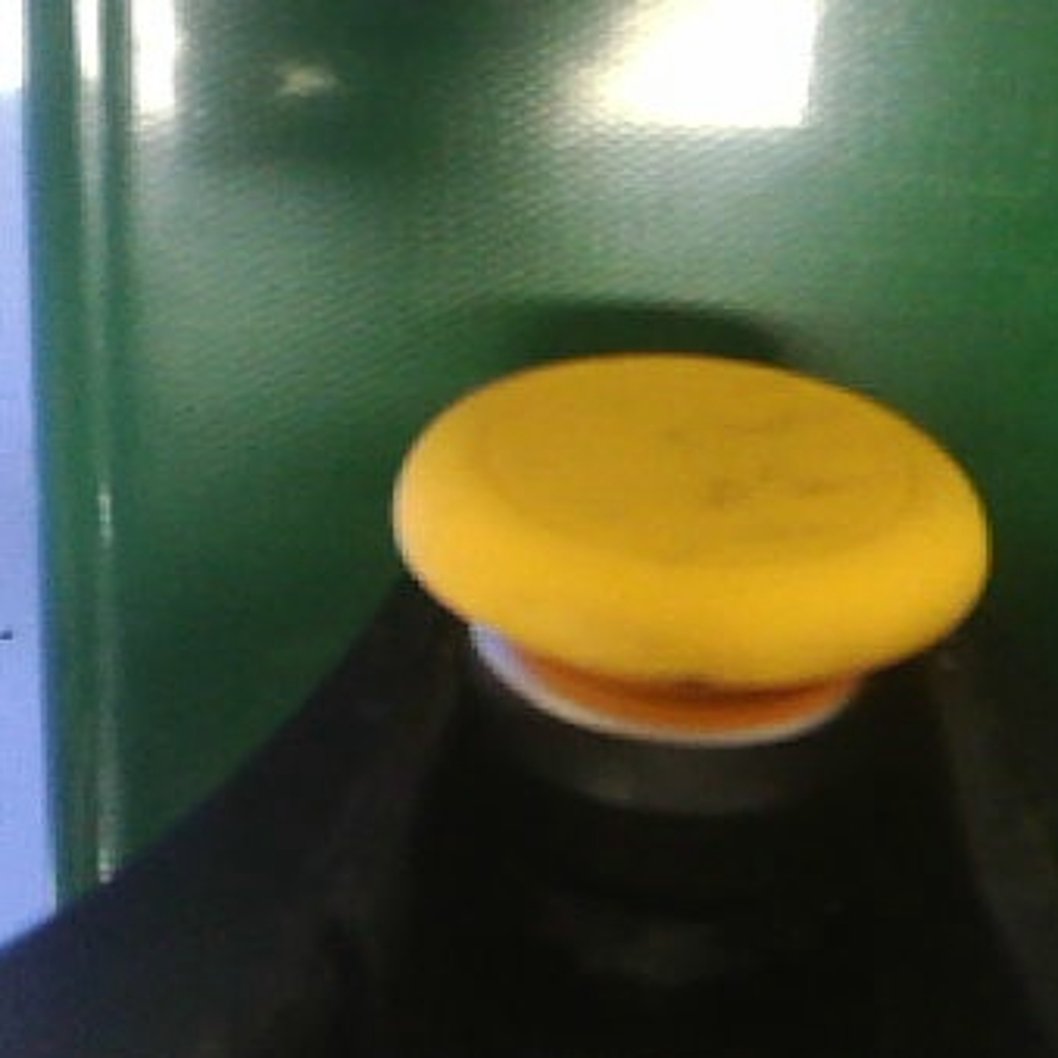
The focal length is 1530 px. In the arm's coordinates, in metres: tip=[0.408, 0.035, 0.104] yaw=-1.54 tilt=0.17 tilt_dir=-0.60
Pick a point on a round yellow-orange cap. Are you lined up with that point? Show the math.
Round yellow-orange cap: pixel (650, 516)
Going straight down, the gripper lands at: (670, 774)
Error right in the picture ≈ -0.003 m
Error up in the picture ≈ 0.024 m
Picture right, in the arm's axes = (cos(yaw), sin(yaw)) = (cos(-1.54), sin(-1.54)) = (0.031, -1.000)
Picture up, in the arm's axes = (-sin(yaw), cos(yaw)) = (1.000, 0.031)
Move = error right × picture right + error up × picture up = -0.003 × (0.031, -1.000) + 0.024 × (1.000, 0.031) = (0.024, 0.004) m
Target = tip + move = (0.408, 0.035) + (0.024, 0.004) = (0.432, 0.039) m
Length of the move = √(0.024² + 0.004²) = 0.024 m
Lined up (within 0.02 m)? 0.024 ≥ 0.02, so no
